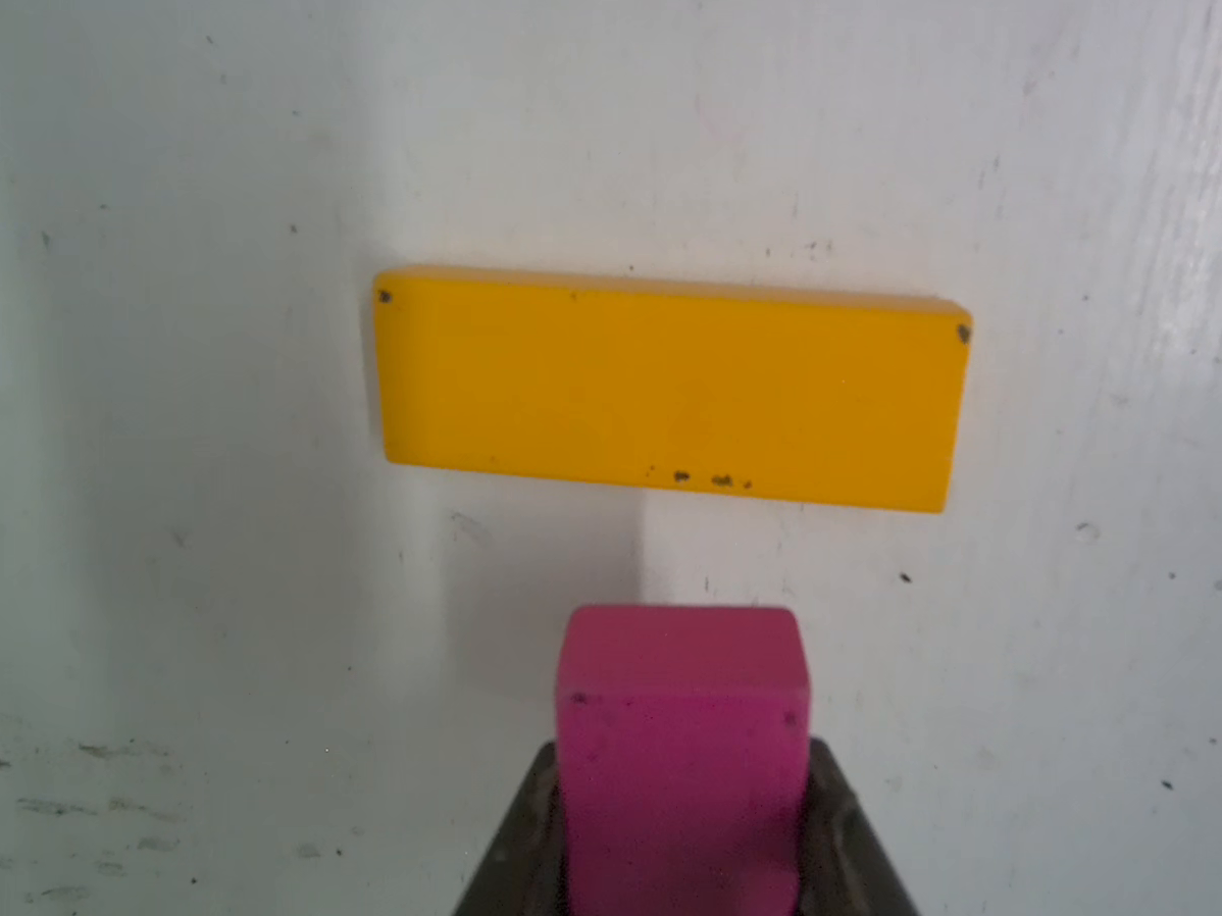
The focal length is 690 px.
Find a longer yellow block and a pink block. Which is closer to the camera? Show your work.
Longer yellow block: at (690, 387), depth ≈ 10.4 cm
Pink block: at (682, 684), depth ≈ 7.3 cm
Depths: 7.3 < 10.4
Answer: pink block
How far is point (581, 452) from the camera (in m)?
0.109
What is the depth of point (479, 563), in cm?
13.4
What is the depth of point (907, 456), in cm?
10.2
